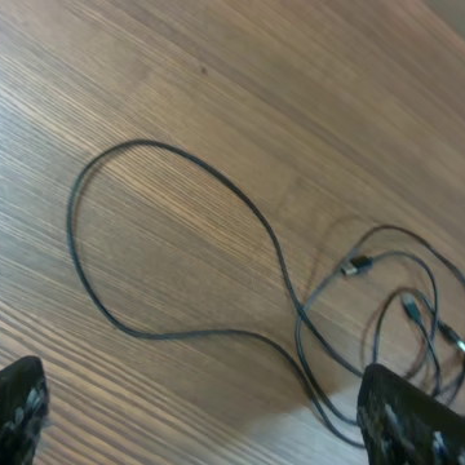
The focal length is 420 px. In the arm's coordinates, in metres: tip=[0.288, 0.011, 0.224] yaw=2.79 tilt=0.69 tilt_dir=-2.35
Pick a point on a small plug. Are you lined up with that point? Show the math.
Small plug: at (355, 265)
Going straight down, the gripper lands at: (104, 325)
Error right in the picture: about 0.231 m
Error up in the picture: about 0.054 m
Picture right, in the arm's axes = (cos(yaw), sin(yaw)) = (cos(2.79), sin(2.79)) = (-0.939, 0.344)
Picture up, in the arm's axes = (-sin(yaw), cos(yaw)) = (-0.344, -0.939)
Move = error right * picture right + error up * picture up = 0.231 * (-0.939, 0.344) + 0.054 * (-0.344, -0.939) = (-0.235, 0.029) m
Goal = tip + move = (0.288, 0.011) + (-0.235, 0.029) = (0.053, 0.040) m
Distance to move = sqrt((-0.235)^2 + 0.029^2) = 0.237 m
Lined up (within 0.02 m)? 0.237 >= 0.02, so no
